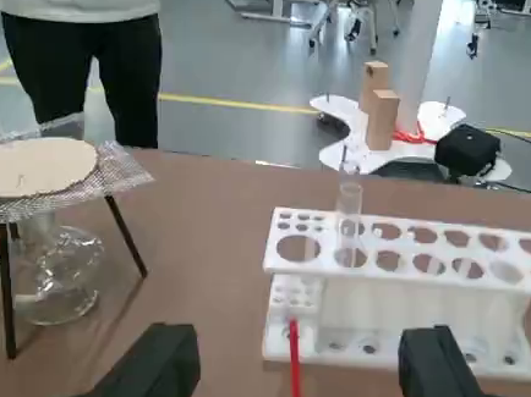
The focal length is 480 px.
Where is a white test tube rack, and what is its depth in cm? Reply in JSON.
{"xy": [420, 274], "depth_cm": 32.6}
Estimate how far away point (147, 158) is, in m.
0.601
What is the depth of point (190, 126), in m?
2.368
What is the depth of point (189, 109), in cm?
255.1
